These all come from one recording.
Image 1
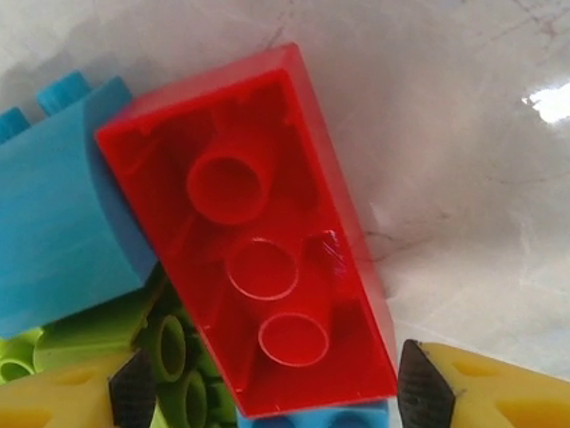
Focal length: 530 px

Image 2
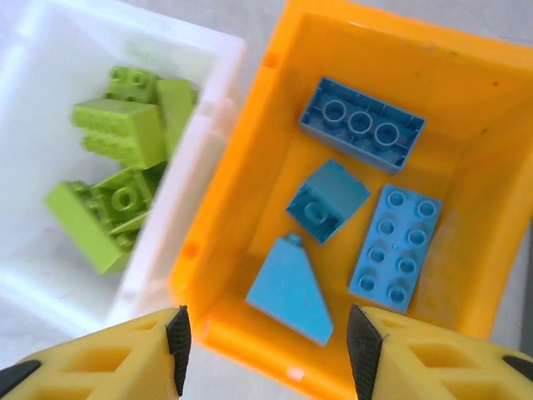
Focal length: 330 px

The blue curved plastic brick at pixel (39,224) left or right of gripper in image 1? Left
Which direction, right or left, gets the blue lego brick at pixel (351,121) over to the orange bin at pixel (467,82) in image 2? Right
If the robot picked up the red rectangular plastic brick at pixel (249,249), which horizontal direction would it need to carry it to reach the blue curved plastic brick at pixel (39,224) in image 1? Left
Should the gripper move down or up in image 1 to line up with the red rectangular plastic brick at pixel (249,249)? Up
